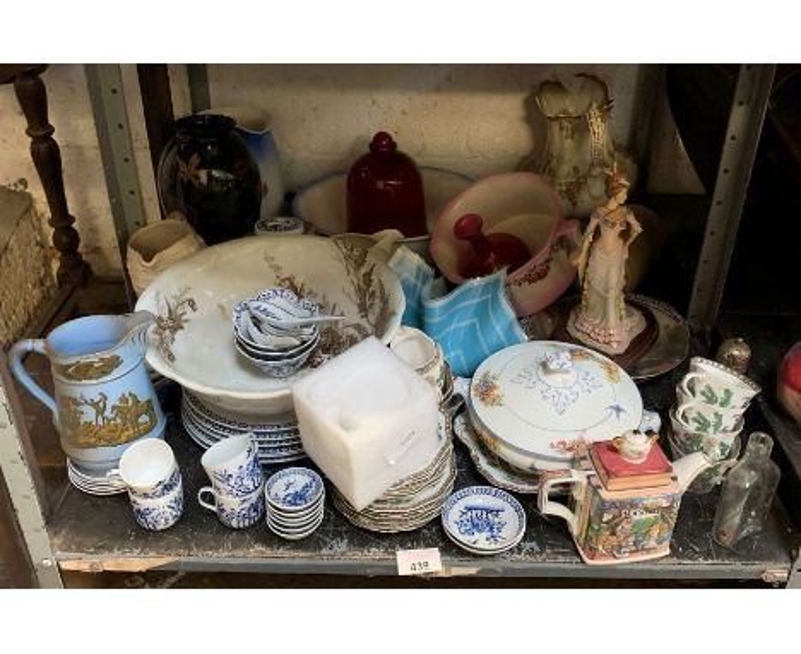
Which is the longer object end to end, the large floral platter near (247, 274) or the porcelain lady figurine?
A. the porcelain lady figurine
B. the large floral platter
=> B
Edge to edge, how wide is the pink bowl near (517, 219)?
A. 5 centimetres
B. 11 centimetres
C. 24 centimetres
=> C
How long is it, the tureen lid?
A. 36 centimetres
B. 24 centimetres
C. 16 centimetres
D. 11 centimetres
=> B
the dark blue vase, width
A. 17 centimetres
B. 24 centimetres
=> A
